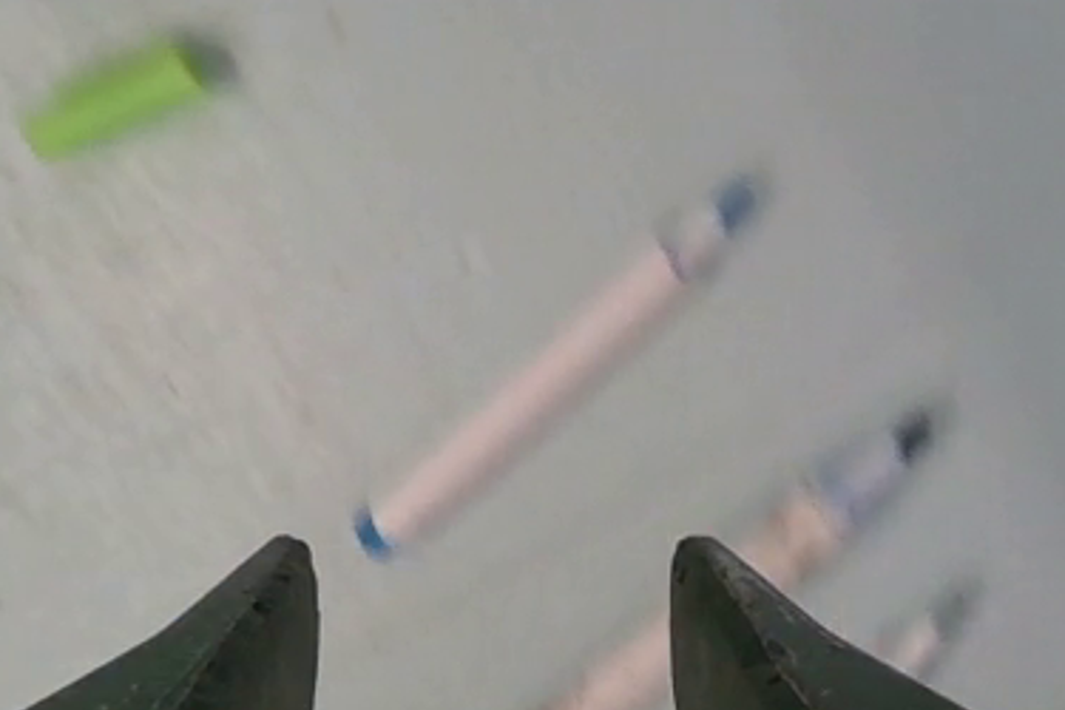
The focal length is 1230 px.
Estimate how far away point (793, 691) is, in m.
0.094
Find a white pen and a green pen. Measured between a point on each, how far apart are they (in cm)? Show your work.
White pen: at (700, 228), depth ~ 24.5 cm
Green pen: at (154, 78), depth ~ 25.4 cm
Difference across the image ~ 11.7 cm
Depth difference = 25.4 - 24.5 = 0.9 cm
Total distance = sqrt(difference across the image**2 + depth difference**2) = sqrt(11.7**2 + 0.9**2) = 11.7 cm
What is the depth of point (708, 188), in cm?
24.6
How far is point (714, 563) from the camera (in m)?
0.128
